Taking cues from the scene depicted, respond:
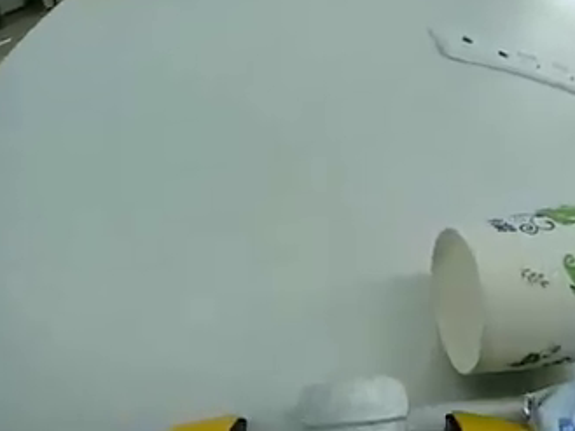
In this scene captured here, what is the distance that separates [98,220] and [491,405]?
0.20 m

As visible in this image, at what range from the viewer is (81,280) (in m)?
0.15

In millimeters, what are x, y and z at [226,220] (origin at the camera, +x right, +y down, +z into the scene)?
(-28, 2, 169)

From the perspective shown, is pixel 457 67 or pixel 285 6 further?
pixel 285 6

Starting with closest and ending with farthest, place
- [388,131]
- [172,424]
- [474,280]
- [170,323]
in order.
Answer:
[474,280] → [172,424] → [170,323] → [388,131]

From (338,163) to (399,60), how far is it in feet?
0.39

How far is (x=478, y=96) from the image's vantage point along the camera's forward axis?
0.738 feet

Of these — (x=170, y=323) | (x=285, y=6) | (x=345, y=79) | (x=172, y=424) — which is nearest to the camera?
(x=172, y=424)

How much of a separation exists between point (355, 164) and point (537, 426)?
146 millimetres

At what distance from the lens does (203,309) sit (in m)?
0.15

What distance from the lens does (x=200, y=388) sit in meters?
0.13

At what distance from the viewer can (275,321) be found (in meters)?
0.14

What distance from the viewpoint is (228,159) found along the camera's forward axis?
0.624 ft

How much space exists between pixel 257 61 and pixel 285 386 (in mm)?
206

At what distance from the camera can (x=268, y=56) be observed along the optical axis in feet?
0.80

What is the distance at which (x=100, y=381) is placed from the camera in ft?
0.42

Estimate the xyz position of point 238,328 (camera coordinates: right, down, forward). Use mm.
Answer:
(-20, 44, 141)

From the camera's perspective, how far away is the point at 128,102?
0.733 feet

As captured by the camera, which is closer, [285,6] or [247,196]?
[247,196]

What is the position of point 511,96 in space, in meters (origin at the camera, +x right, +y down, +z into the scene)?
(0.162, -0.095, 0.229)

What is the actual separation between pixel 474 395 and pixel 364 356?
1.94 inches

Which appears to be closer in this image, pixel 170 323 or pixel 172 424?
pixel 172 424

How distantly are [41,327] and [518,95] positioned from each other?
0.34m
